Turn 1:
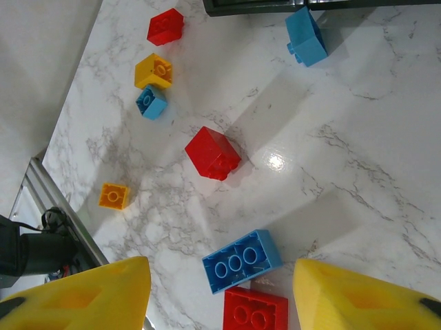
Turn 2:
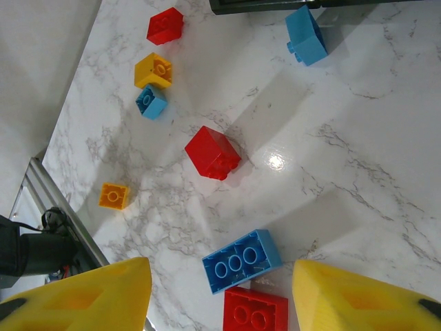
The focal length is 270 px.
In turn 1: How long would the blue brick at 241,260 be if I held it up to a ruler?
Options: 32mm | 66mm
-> 66mm
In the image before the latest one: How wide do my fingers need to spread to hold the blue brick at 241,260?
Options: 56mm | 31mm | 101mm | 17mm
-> 31mm
